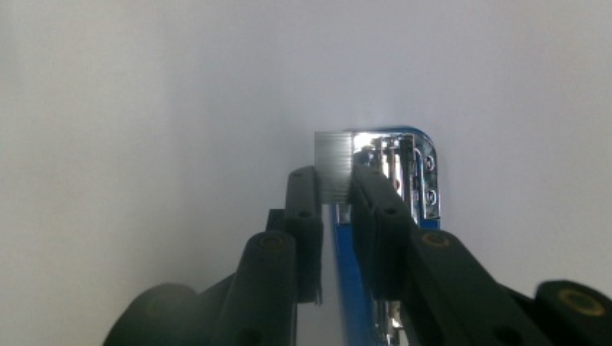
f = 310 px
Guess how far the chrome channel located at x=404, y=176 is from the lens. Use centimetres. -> 15.5
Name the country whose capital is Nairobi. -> Kenya.
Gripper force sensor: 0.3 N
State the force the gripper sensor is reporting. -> The gripper force sensor reads 0.3 N.
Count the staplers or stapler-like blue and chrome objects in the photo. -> There is one blue and chrome object.
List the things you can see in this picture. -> Black gripper, silver ridged block, blue and chrome object, pale surface.
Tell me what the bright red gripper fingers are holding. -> The fingers are black; they hold a silver ridged block.
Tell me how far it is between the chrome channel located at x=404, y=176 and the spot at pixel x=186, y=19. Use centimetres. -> 15.1
